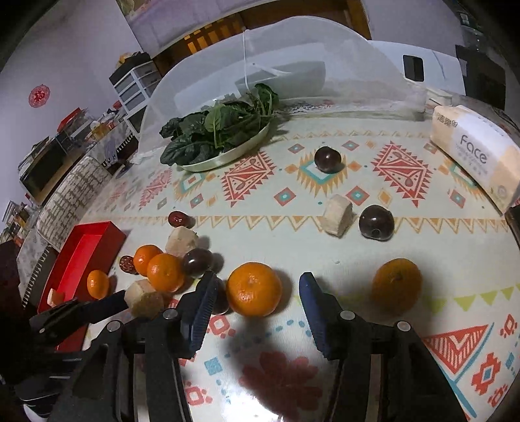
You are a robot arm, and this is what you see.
how wide the mandarin at (253, 287) is? Round it. It measures about 3 cm.
Which object has the greater depth, the red tray at (98, 251) or the mandarin at (253, 287)? The red tray is deeper.
What is the true 3D distance from the mandarin at (253, 287) to the red tray at (98, 251)? Round it. It's about 23 cm.
